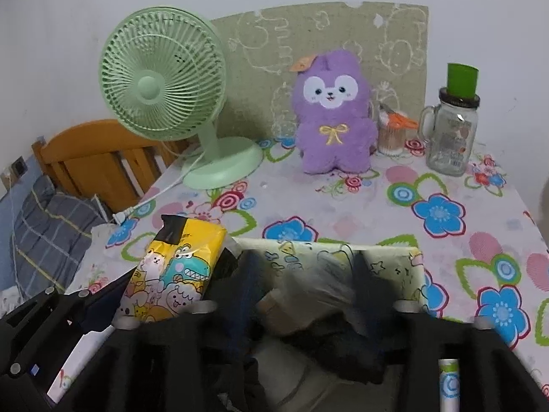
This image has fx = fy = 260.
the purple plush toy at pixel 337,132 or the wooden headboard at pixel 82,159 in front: the purple plush toy
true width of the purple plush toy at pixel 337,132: 121 mm
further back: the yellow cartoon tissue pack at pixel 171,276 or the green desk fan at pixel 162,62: the green desk fan
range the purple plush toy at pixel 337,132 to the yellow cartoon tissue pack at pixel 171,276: 341 mm
